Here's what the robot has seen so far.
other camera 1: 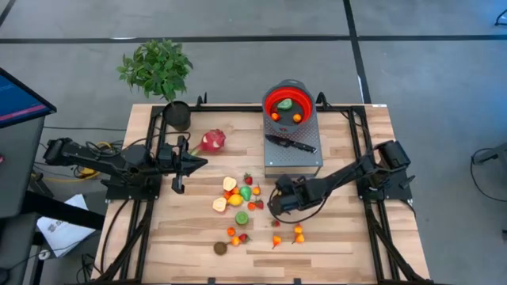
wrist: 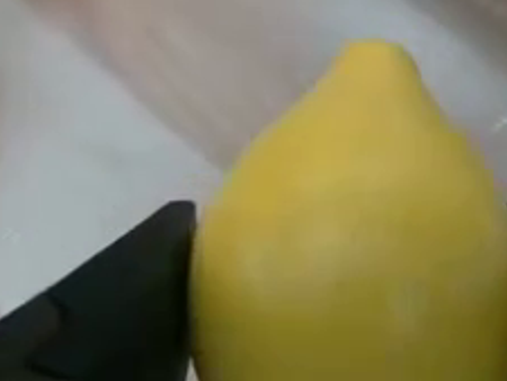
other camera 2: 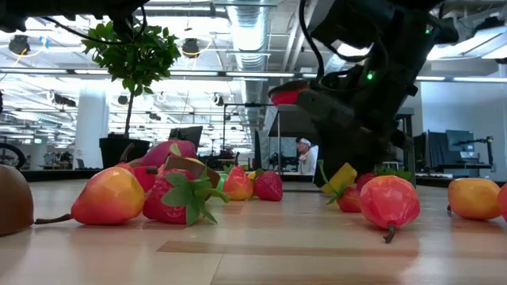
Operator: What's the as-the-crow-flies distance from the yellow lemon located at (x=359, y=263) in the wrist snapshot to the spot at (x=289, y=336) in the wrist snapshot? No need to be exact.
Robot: about 0.01 m
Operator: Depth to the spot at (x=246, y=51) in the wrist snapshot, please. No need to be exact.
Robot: about 0.13 m
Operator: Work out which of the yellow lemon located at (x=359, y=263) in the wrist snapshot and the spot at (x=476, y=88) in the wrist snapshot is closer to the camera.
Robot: the yellow lemon located at (x=359, y=263) in the wrist snapshot
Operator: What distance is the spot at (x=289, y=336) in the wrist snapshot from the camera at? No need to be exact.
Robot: about 0.08 m
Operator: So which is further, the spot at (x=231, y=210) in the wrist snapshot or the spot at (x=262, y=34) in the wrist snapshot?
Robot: the spot at (x=262, y=34) in the wrist snapshot
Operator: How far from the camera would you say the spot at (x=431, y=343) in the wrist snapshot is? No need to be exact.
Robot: about 0.08 m
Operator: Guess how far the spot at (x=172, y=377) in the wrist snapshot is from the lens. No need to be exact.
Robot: about 0.09 m
